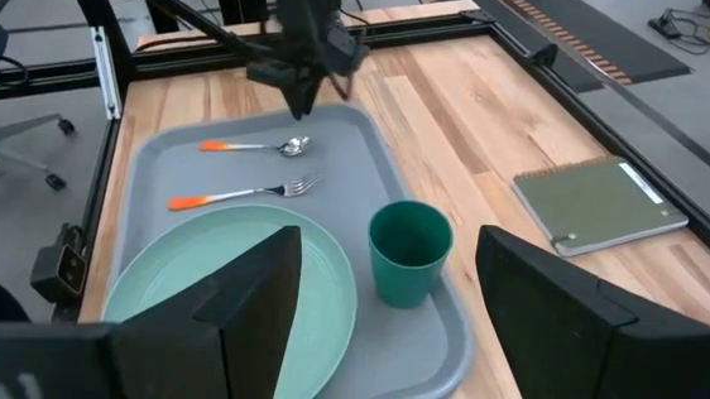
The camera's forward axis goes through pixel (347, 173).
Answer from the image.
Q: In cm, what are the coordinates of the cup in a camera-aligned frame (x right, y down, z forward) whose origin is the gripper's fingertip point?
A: 5.2, 3.9, 31.6
